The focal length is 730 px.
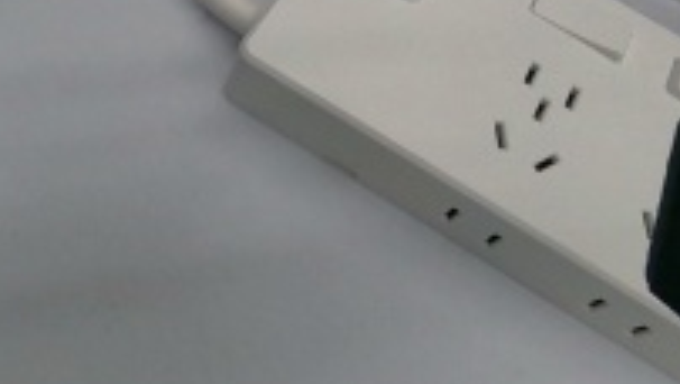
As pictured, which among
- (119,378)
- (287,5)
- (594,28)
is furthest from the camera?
(594,28)

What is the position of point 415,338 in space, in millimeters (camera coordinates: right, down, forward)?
(19, 38, 197)

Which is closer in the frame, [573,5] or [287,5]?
[287,5]

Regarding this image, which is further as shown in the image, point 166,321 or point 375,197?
point 375,197

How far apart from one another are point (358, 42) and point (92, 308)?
9.7cm

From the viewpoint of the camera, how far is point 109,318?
0.18 m

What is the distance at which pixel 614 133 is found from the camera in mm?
208

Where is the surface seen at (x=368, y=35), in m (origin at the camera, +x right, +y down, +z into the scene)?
(0.007, -0.043, 0.198)

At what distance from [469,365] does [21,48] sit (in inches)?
5.85

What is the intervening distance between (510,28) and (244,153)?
0.273 ft

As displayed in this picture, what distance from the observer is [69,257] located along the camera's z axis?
0.585ft

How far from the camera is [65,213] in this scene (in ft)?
0.60

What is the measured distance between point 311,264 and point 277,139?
0.04 metres

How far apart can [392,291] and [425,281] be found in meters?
0.01

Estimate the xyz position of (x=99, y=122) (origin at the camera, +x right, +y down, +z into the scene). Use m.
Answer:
(-0.066, -0.019, 0.193)

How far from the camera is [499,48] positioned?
0.21 metres

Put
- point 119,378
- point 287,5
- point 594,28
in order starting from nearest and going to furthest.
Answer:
point 119,378, point 287,5, point 594,28

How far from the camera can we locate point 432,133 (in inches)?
7.57

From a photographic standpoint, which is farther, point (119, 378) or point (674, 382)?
point (674, 382)

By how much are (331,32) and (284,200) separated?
4.7 centimetres

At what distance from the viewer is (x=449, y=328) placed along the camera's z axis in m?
0.20

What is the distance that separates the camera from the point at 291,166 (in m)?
0.20

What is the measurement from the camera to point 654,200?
20.3 cm
